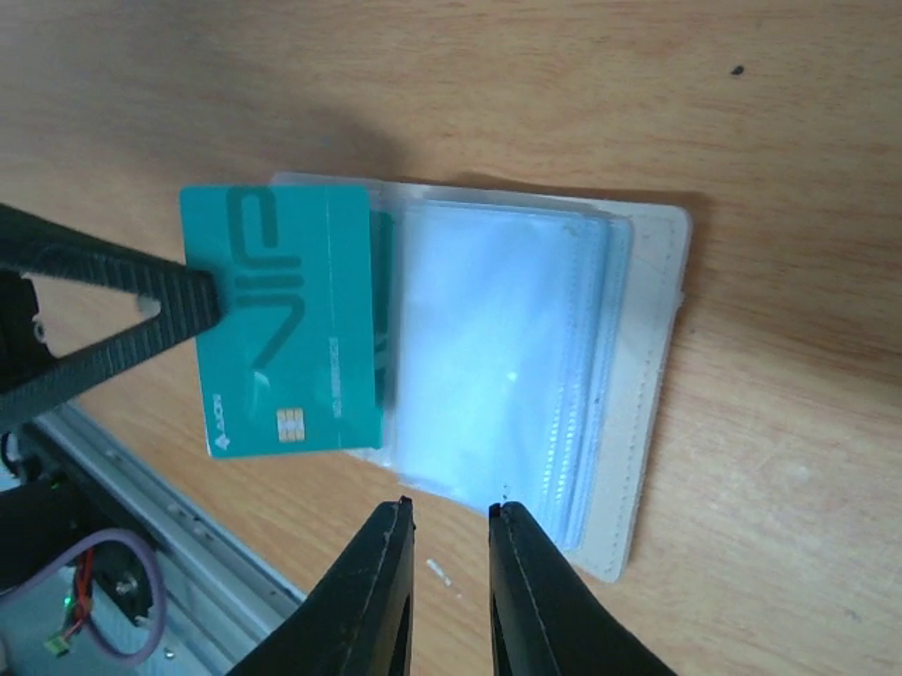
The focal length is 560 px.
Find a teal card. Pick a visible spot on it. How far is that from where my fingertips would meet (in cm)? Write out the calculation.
Where the fingertips would meet: at (450, 530), depth ~ 9.5 cm
Teal card: at (286, 365), depth ~ 17.3 cm
Forward = object depth - fingertip depth = 17.3 - 9.5 = 7.8 cm
Right of the fingertips ~ -5.1 cm
Down from the fingertips ~ -2.4 cm
Straight-line distance = sqrt(forward**2 + right**2 + down**2) = sqrt(7.8**2 + (-5.1)**2 + (-2.4)**2) = 9.6 cm
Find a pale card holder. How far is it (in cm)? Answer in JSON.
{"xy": [589, 524], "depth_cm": 15.6}
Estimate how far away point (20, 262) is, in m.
0.139
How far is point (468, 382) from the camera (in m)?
0.171
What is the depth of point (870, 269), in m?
0.115
